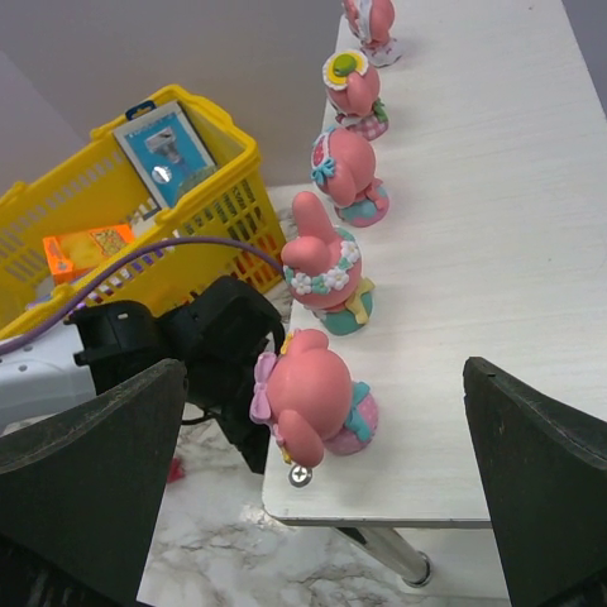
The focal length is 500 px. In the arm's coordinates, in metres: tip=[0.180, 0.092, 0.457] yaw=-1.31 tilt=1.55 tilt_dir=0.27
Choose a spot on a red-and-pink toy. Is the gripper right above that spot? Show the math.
Red-and-pink toy: at (318, 411)
Going straight down, the gripper lands at: (399, 480)
Gap right in the image: about -0.021 m
Gap up in the image: about 0.015 m
Image right, in the arm's axes = (cos(yaw), sin(yaw)) = (cos(-1.31), sin(-1.31)) = (0.258, -0.966)
Image up, in the arm's axes = (-sin(yaw), cos(yaw)) = (0.966, 0.258)
Move = gap right * image right + gap up * image up = -0.021 * (0.258, -0.966) + 0.015 * (0.966, 0.258) = (0.009, 0.024) m
Target = tip + move = (0.180, 0.092) + (0.009, 0.024) = (0.189, 0.116) m
Distance to move = sqrt(0.009^2 + 0.024^2) = 0.026 m
Lined up (within 0.02 m)? 0.026 >= 0.02, so no
